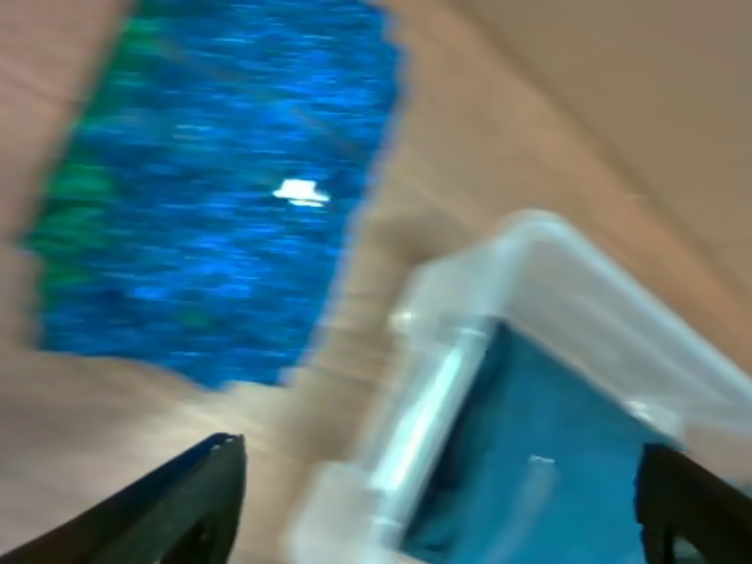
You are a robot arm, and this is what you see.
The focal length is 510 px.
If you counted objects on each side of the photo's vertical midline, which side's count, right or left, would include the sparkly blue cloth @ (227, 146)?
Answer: left
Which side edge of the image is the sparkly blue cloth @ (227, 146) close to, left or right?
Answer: left
